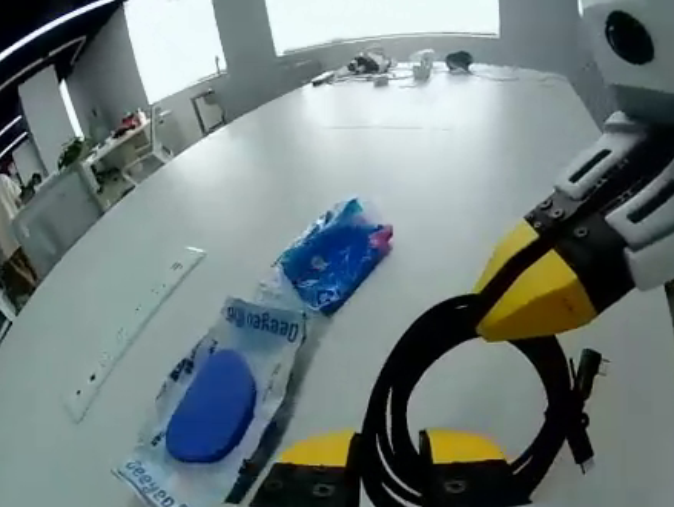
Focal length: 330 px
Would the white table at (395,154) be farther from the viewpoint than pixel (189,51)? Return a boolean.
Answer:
false
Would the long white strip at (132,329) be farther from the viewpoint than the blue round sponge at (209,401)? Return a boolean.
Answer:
true
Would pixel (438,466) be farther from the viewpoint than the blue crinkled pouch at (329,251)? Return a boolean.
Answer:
false
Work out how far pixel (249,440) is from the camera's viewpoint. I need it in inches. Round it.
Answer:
approx. 8 in
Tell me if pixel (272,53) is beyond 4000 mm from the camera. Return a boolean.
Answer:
false
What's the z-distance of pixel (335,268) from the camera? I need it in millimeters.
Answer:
approx. 332 mm
